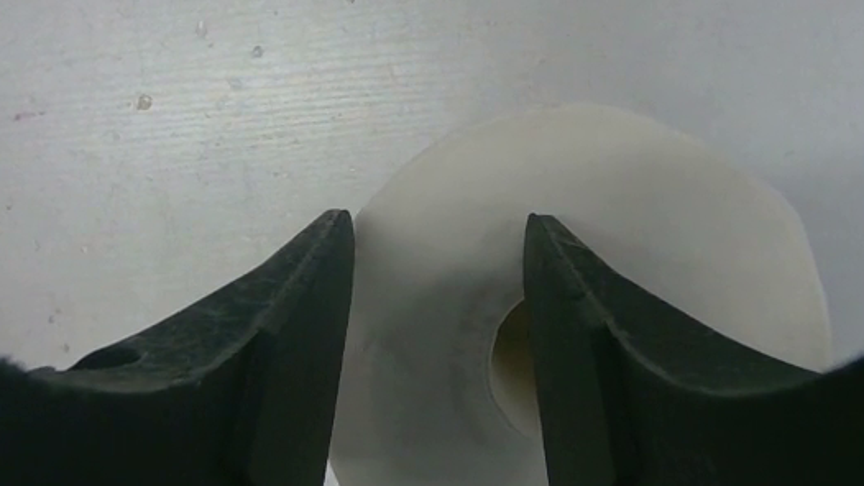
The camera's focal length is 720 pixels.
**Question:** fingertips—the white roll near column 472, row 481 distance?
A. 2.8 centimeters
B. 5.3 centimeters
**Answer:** B

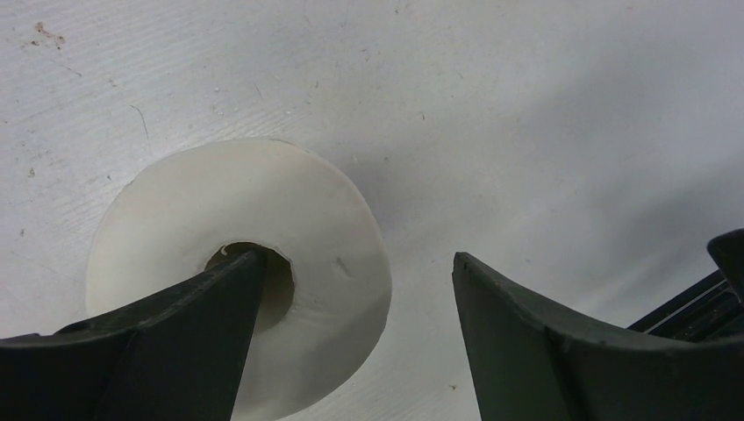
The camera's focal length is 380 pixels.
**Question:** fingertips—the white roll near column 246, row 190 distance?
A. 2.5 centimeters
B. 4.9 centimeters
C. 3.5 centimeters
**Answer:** B

